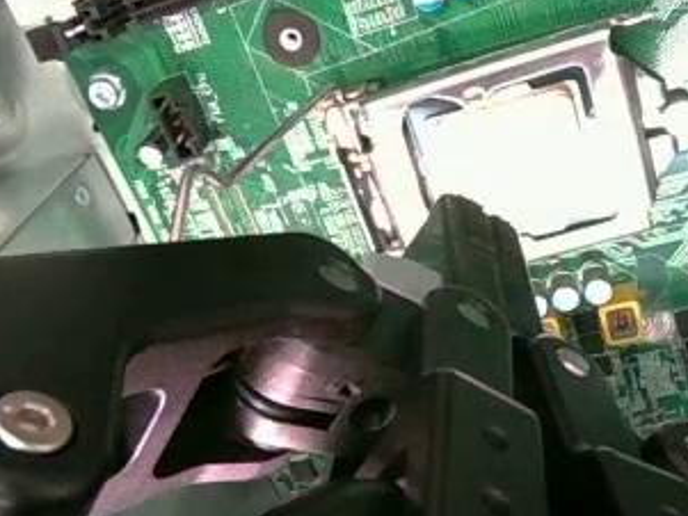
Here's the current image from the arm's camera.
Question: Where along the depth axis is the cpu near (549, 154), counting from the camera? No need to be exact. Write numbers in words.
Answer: Seven inches

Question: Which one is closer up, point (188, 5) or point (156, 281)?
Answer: Point (156, 281)

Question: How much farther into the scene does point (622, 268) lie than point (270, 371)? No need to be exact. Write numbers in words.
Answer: Four inches

